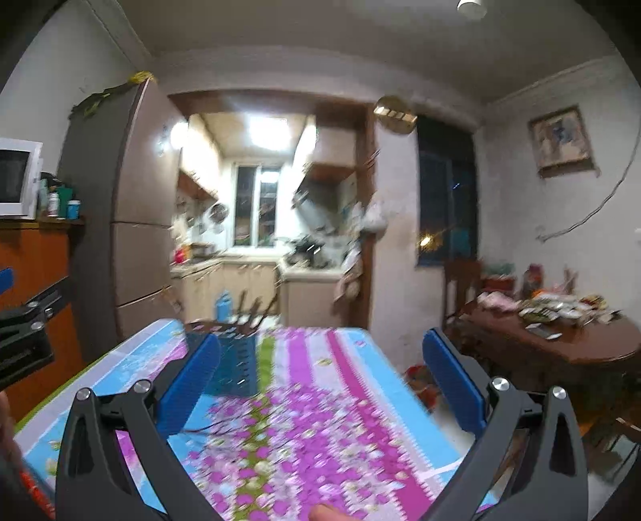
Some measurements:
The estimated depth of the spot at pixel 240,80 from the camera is 1.4 meters.
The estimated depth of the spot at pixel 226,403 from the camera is 0.4 meters.
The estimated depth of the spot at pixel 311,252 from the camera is 2.3 meters.
